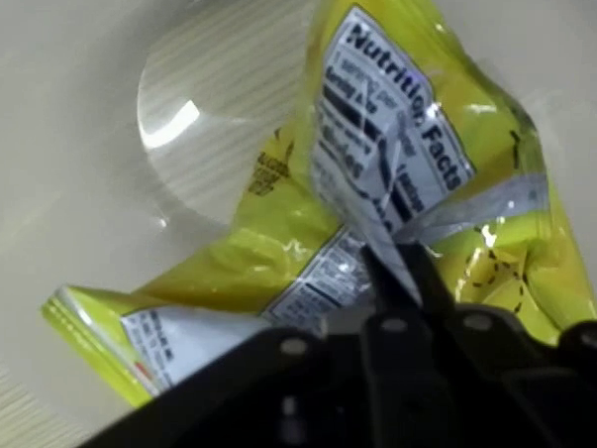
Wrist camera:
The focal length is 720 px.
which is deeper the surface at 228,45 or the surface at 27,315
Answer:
the surface at 228,45
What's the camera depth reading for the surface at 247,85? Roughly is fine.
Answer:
about 27 cm
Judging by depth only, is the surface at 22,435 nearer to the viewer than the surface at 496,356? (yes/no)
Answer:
no
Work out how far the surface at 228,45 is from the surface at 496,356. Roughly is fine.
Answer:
about 18 cm
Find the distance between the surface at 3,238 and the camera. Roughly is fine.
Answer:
about 22 cm
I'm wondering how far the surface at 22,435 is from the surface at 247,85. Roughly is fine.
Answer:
about 20 cm
